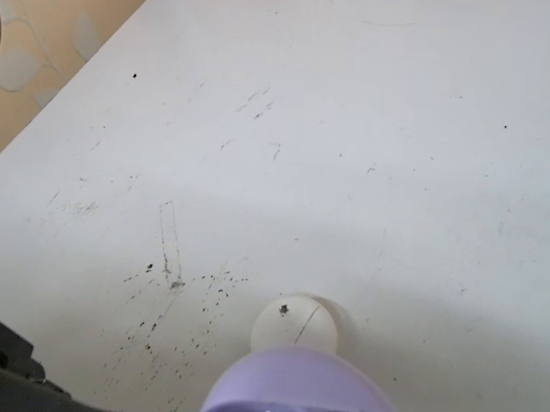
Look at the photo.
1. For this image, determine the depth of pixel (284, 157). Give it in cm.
around 39.5 centimeters
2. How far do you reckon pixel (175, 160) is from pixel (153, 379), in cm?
around 19.4 centimeters
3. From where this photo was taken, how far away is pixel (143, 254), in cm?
around 37.8 centimeters
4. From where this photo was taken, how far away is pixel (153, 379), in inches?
around 12.1 inches
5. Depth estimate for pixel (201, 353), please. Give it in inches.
around 12.1 inches
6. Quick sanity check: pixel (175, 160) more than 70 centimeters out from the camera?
nope
